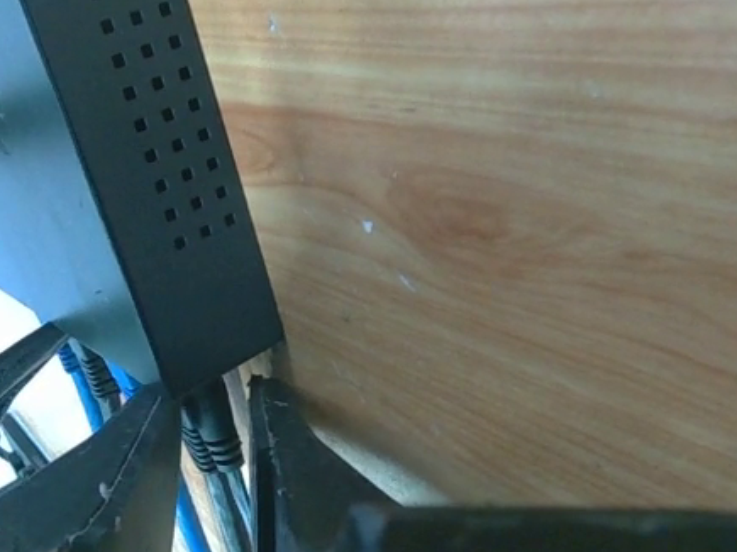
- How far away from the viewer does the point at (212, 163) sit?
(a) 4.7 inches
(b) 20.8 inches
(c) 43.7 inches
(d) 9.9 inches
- a
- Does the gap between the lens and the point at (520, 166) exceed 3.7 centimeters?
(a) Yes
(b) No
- a
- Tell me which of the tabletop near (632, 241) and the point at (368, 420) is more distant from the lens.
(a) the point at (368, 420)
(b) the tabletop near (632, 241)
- a
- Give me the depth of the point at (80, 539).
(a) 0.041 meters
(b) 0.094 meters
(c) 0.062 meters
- c
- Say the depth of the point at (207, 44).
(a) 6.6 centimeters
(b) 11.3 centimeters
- b
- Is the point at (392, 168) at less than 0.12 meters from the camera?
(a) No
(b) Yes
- b
